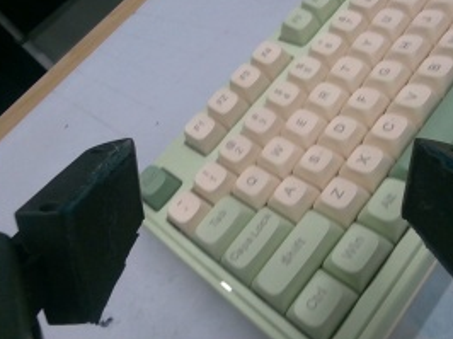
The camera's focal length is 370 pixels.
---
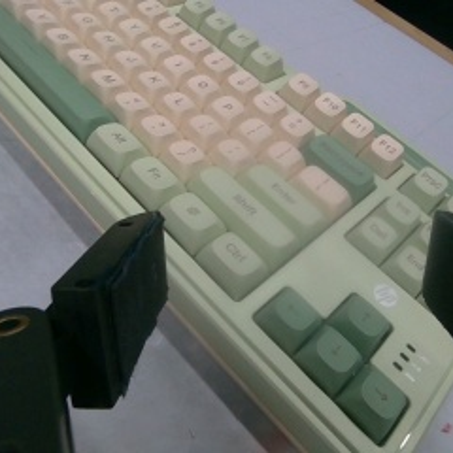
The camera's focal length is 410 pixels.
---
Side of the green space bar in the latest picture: left.
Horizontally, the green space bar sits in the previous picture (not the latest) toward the right.
